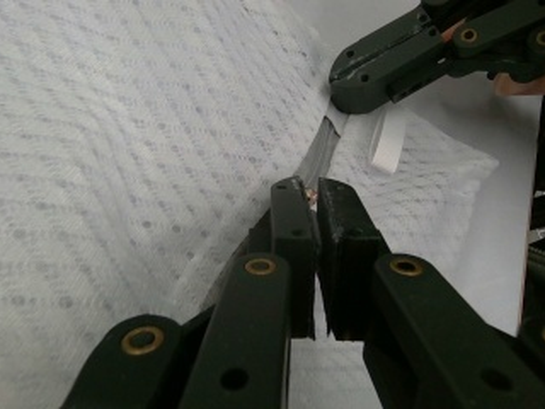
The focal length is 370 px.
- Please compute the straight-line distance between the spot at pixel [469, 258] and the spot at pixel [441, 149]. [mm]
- approx. 52 millimetres
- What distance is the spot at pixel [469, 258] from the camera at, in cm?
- approx. 16.9 centimetres
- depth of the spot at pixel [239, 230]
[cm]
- approx. 11.5 centimetres
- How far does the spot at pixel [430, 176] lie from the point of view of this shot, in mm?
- approx. 163 millimetres
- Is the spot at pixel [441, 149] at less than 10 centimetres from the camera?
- no
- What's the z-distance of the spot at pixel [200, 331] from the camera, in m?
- approx. 0.064 metres
